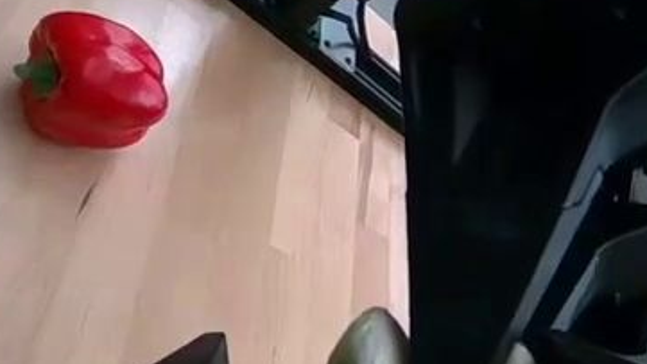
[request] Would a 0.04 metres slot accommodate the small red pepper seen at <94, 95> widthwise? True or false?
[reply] False.
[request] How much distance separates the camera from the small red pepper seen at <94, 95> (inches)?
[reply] 14.1 inches.
